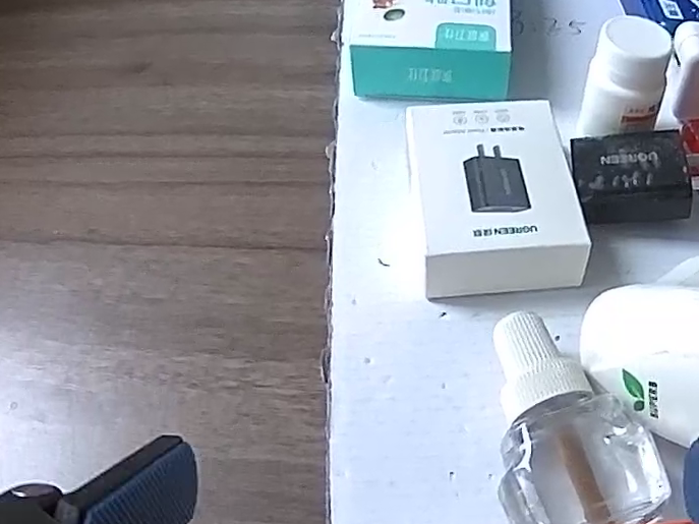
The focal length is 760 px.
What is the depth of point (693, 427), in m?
0.207
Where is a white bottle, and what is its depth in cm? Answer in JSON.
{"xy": [625, 69], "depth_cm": 27.8}
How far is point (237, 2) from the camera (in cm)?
39.1
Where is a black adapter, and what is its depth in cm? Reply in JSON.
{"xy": [630, 176], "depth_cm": 27.9}
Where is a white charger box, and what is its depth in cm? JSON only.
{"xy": [498, 212], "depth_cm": 26.4}
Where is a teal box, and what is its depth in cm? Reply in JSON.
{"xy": [431, 18], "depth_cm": 32.5}
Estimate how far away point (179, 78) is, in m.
0.350
